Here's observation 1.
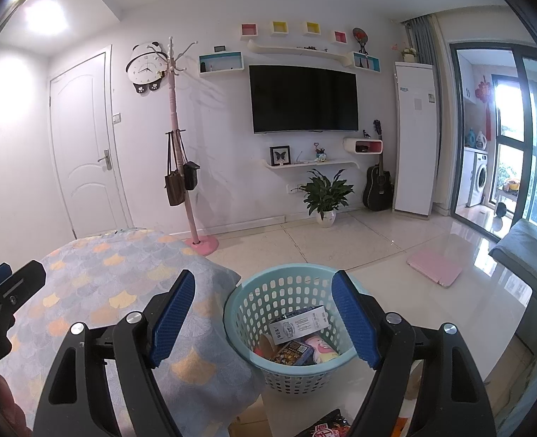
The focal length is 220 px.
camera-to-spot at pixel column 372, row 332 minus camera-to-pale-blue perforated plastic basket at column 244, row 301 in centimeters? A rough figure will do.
-35cm
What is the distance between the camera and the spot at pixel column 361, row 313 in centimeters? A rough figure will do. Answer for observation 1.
8cm
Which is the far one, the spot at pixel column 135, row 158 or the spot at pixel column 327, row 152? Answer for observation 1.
the spot at pixel column 327, row 152
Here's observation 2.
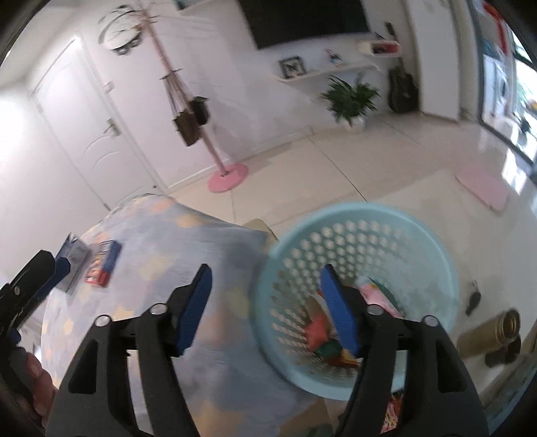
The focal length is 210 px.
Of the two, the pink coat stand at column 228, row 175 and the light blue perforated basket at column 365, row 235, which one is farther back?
the pink coat stand
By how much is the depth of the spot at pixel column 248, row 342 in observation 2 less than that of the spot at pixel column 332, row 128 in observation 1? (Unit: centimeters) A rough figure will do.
173cm
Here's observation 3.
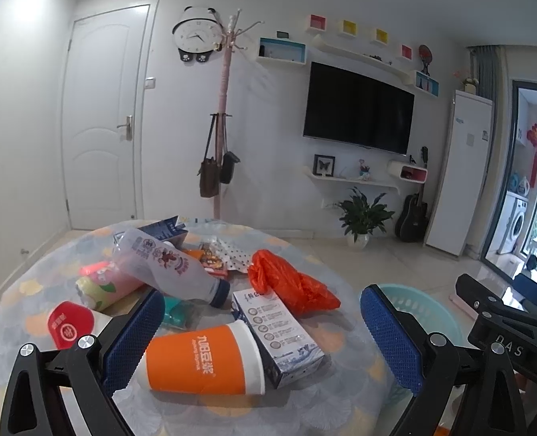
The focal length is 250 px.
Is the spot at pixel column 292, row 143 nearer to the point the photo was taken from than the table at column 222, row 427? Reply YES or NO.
NO
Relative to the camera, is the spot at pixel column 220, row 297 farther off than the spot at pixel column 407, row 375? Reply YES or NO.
YES
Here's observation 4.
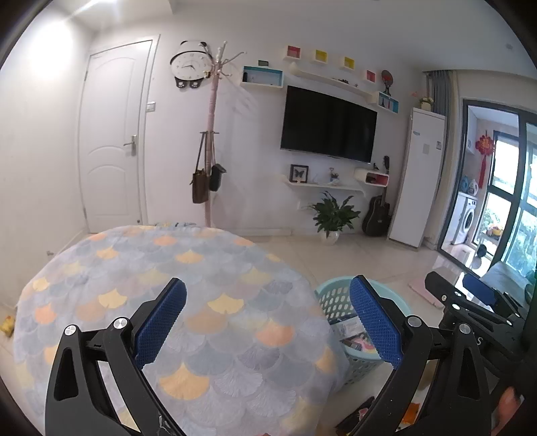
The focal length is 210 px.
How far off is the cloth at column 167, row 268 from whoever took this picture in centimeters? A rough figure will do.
35cm
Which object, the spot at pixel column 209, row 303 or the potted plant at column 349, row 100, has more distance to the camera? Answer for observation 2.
the potted plant at column 349, row 100
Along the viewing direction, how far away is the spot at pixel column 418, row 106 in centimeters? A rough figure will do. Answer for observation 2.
157cm
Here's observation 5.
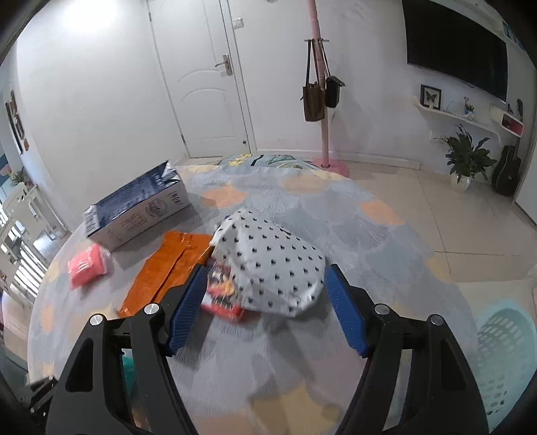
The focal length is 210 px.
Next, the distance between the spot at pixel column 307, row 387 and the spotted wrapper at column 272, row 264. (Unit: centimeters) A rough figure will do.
9cm
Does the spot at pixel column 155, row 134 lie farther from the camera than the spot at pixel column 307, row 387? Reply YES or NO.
YES
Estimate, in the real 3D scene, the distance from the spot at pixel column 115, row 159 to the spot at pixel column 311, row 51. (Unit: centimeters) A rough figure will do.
175cm
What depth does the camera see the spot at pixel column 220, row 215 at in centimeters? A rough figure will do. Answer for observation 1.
205cm
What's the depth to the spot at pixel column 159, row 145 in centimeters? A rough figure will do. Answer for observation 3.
177cm
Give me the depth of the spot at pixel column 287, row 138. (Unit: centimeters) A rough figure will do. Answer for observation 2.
184cm
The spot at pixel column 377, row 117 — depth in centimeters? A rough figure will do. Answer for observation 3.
188cm
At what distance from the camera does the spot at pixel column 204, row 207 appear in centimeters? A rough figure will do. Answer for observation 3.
202cm
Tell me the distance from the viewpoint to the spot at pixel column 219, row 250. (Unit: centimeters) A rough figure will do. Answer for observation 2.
24cm
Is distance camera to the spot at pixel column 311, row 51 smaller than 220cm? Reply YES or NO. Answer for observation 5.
YES
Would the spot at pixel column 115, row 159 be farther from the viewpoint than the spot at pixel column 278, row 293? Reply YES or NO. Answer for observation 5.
YES
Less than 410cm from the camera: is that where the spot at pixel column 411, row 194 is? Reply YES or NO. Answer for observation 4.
YES
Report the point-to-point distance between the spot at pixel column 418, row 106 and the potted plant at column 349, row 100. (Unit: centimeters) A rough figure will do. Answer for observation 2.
109cm
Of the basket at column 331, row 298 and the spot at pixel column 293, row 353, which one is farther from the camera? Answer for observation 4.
the basket at column 331, row 298
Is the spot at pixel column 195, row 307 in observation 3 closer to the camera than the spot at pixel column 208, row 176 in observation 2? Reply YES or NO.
YES
